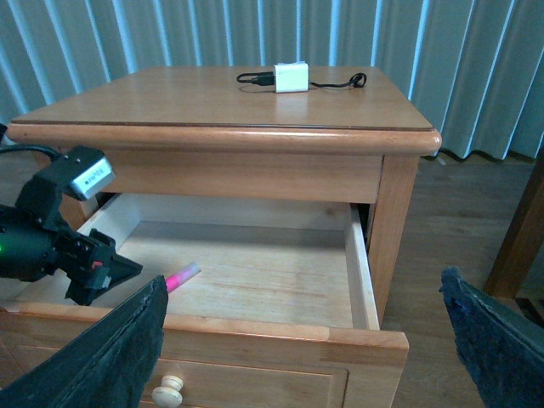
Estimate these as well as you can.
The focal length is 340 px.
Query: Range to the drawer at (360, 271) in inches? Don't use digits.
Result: Fourteen inches.
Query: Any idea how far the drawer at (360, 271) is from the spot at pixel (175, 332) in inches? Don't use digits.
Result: Eight inches.
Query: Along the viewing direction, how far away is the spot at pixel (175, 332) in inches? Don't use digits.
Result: Ten inches.
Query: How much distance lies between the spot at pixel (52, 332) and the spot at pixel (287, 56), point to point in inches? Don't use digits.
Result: Fifty-five inches.
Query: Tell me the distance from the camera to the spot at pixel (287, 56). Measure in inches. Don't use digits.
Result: Fifty-six inches.
